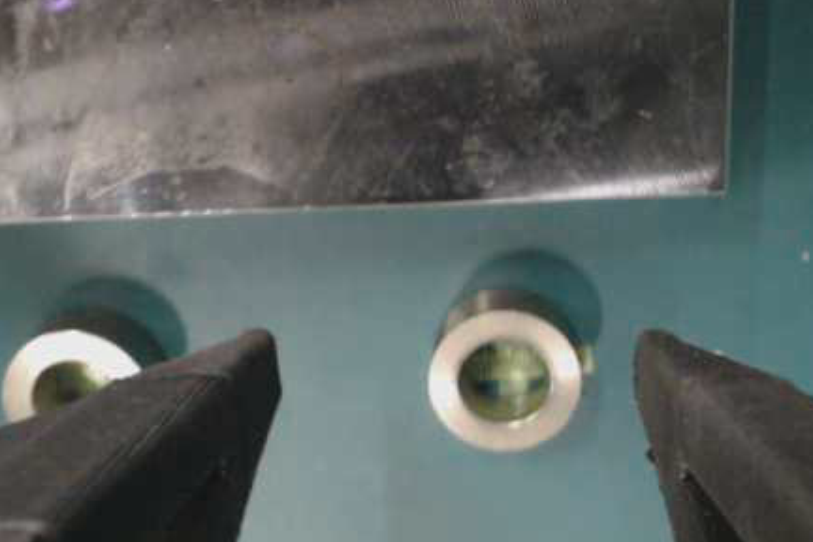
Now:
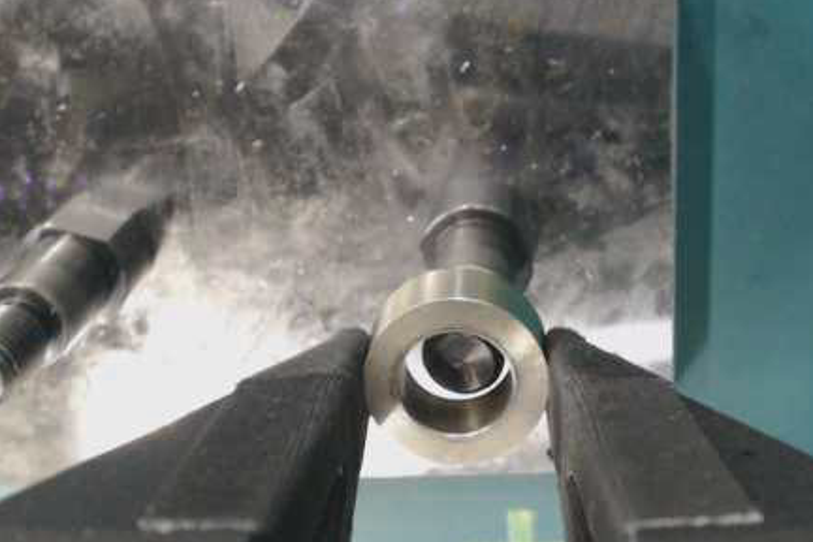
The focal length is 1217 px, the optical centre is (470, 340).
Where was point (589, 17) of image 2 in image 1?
out of view
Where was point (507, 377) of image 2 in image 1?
moved
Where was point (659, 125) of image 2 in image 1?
out of view
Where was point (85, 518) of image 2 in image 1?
on the gripper
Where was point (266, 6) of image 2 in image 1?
out of view
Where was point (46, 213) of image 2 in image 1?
out of view
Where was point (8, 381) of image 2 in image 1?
out of view
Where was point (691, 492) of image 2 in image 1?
on the gripper
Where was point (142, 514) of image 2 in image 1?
on the gripper
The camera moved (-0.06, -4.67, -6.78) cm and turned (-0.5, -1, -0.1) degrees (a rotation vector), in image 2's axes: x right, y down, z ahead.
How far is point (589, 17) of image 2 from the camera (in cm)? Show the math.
Match in image 1: out of view, so can't triangulate
Depth ≈ 20.1 cm
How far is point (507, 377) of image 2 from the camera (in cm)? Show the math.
Match in image 1: it moved, so can't triangulate
Depth ≈ 16.1 cm
